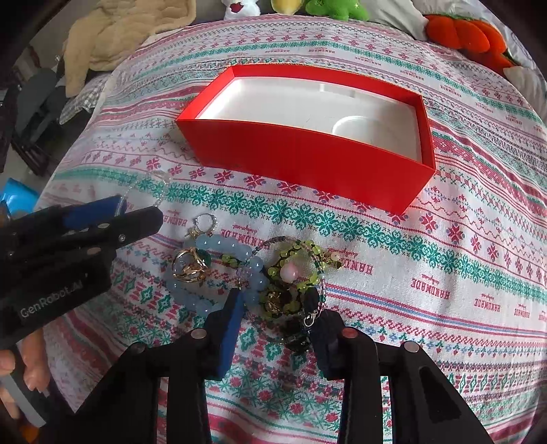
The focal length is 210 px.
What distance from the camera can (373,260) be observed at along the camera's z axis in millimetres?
130

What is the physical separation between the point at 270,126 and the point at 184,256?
0.109 m

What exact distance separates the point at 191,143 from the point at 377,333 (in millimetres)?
199

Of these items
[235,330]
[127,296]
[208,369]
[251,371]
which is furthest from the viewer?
[127,296]

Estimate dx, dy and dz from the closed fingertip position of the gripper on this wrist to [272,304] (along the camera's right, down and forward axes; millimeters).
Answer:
(-3, 6, 4)

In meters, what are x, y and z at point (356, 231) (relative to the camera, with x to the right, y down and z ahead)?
(0.057, -0.007, 0.139)

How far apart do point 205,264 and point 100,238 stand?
7.6cm

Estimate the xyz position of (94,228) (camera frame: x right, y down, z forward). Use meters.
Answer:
(-0.091, -0.006, 0.078)

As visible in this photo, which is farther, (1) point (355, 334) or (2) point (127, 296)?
(2) point (127, 296)

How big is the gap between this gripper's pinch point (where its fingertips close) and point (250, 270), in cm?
2.7

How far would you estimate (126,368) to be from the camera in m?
0.050

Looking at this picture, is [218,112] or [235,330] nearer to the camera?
[235,330]

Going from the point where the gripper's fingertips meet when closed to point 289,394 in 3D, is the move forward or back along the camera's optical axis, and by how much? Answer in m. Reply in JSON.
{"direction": "back", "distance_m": 0.027}

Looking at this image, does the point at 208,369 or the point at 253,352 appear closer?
the point at 208,369

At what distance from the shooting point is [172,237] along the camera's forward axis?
0.161 meters

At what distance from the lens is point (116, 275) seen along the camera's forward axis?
0.481ft

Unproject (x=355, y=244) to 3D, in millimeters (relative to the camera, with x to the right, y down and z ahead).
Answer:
(55, 3, 136)

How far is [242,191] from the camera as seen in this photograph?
0.535 feet

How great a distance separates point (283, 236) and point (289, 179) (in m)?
0.045

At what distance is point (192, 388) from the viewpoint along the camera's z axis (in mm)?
49

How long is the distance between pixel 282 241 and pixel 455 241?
5.53 inches

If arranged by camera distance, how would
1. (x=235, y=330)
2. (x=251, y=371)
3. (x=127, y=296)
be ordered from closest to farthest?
1. (x=235, y=330)
2. (x=251, y=371)
3. (x=127, y=296)

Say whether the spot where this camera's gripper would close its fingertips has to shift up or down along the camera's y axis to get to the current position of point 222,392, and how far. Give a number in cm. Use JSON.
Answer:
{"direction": "down", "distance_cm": 6.4}

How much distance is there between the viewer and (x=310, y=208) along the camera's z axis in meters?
0.149

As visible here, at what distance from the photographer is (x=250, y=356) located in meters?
0.121

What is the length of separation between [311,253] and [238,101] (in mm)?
144

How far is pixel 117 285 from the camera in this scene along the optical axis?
142 mm
